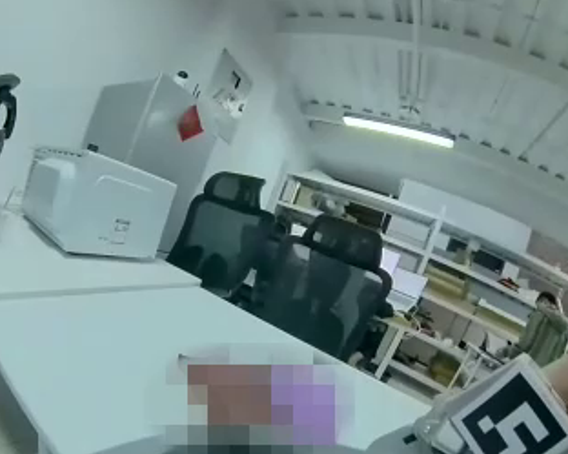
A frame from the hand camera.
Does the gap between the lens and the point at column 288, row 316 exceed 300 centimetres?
nope

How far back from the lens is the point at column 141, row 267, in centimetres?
around 77.8 centimetres

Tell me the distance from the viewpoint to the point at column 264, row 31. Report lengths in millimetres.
around 2939 millimetres

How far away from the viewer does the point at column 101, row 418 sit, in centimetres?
around 21.0 centimetres

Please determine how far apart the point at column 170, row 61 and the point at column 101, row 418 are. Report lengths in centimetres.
around 250.8 centimetres

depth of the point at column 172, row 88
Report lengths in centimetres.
around 145.0 centimetres

